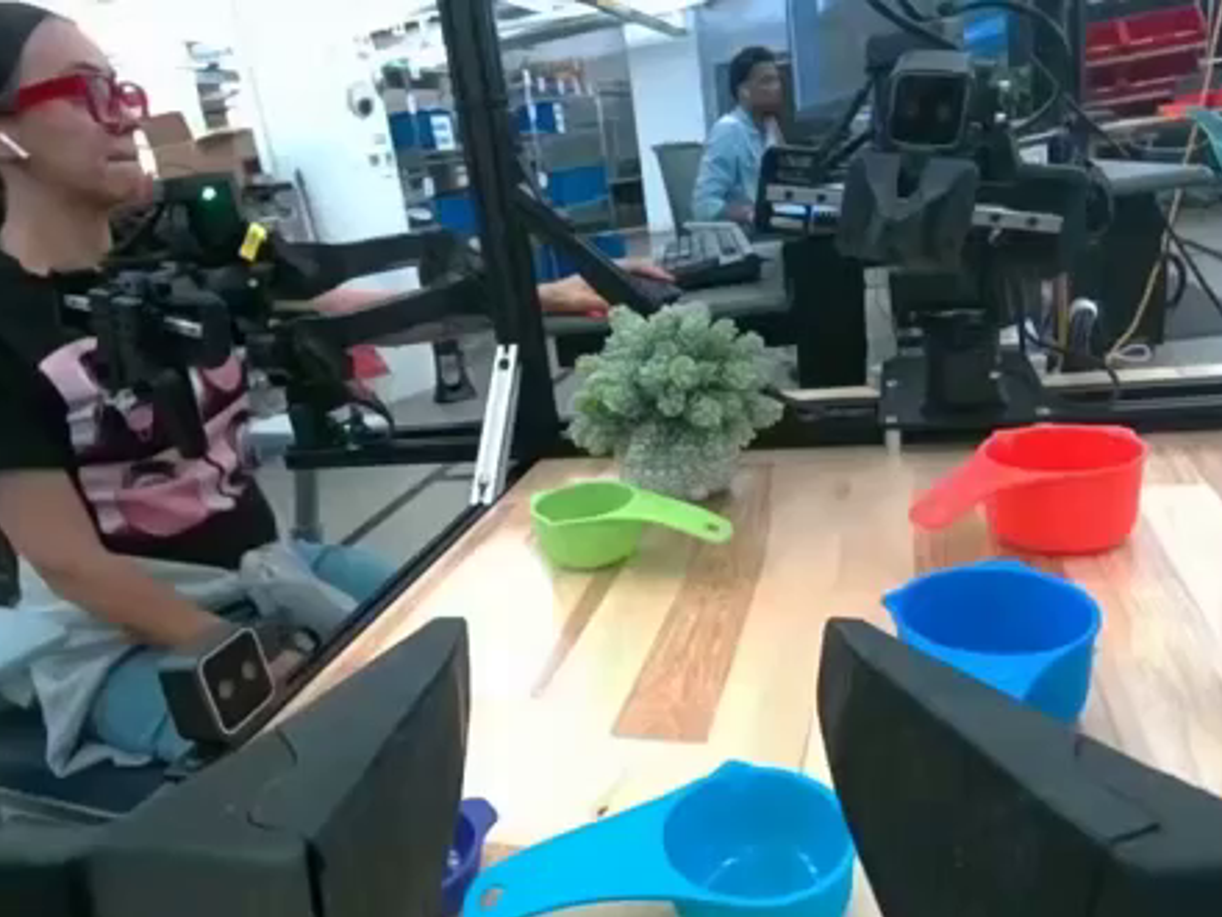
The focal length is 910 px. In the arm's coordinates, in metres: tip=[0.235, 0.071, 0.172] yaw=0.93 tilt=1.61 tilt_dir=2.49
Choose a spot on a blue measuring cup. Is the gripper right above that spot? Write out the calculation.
Blue measuring cup: pixel (734, 848)
Spot straight below the gripper: below the picture
Gap right in the picture ≈ 0.025 m
Gap up in the picture ≈ 0.164 m
Picture right, in the arm's axes = (cos(yaw), sin(yaw)) = (cos(0.93), sin(0.93)) = (0.598, 0.802)
Picture up, in the arm's axes = (-sin(yaw), cos(yaw)) = (-0.802, 0.598)
Move = gap right * picture right + gap up * picture up = 0.025 * (0.598, 0.802) + 0.164 * (-0.802, 0.598) = (-0.117, 0.118) m
Target = tip + move = (0.235, 0.071) + (-0.117, 0.118) = (0.118, 0.189) m
Distance to move = sqrt((-0.117)^2 + 0.118^2) = 0.166 m
Lined up (within 0.02 m)? 0.166 >= 0.02, so no
